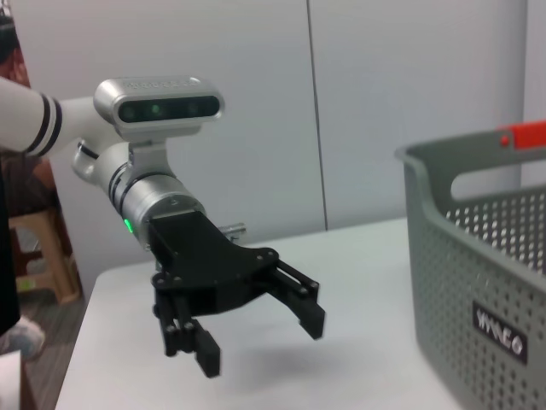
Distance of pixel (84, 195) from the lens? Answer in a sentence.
Along the camera's viewing axis, pixel (84, 195) is 78.8 centimetres out.
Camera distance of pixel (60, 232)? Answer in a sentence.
The distance between the lens and pixel (60, 232) is 225.6 centimetres.
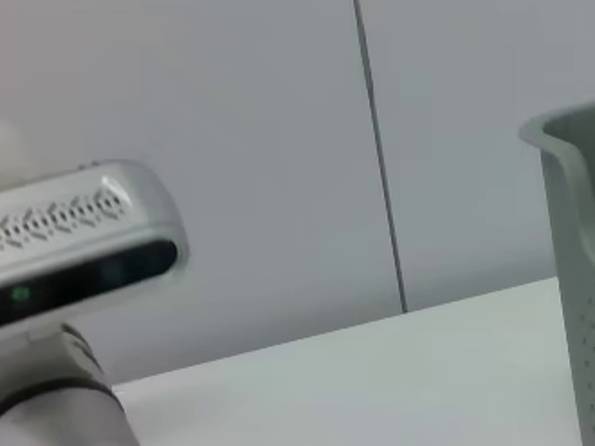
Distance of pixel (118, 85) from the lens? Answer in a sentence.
Along the camera's viewing axis, pixel (118, 85) is 77.9 centimetres out.
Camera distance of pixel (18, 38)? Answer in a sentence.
The distance between the lens and pixel (18, 38) is 76.2 centimetres.
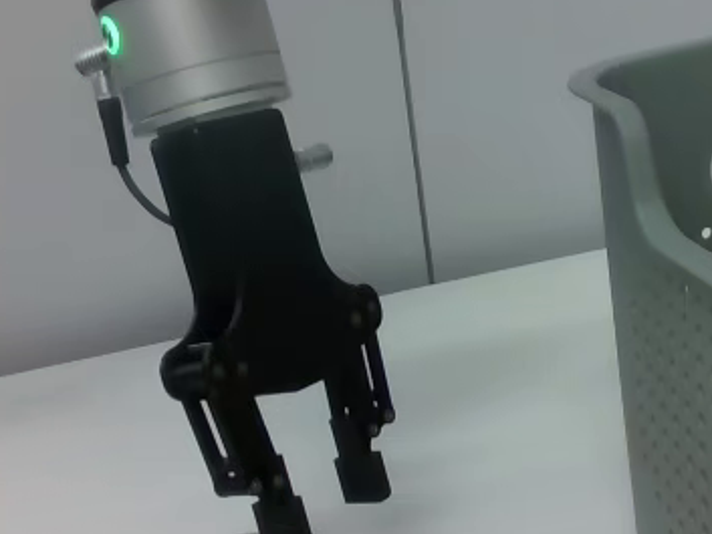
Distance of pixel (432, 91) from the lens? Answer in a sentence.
Along the camera's viewing axis, pixel (432, 91) is 76.5 centimetres out.
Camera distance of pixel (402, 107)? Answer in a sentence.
The distance between the lens and pixel (402, 107) is 76.6 centimetres.
